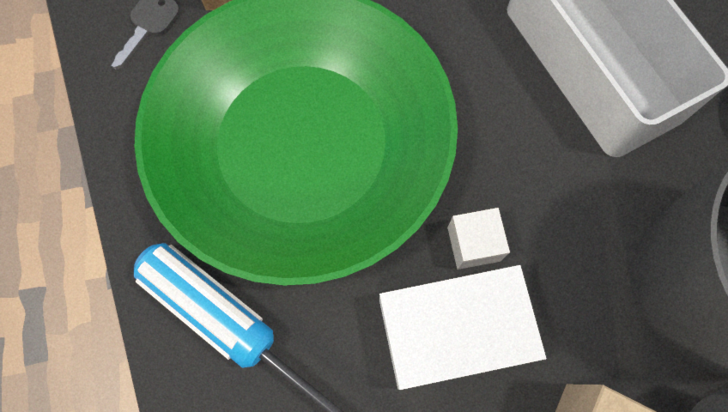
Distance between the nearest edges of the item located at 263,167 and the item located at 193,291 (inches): 0.3in
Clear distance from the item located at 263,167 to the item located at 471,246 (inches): 0.4in
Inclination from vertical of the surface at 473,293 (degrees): 90 degrees
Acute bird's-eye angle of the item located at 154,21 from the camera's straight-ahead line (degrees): 34 degrees
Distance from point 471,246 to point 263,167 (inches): 4.2in
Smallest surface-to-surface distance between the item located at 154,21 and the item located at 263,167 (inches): 1.2in
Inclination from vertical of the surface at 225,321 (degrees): 83 degrees
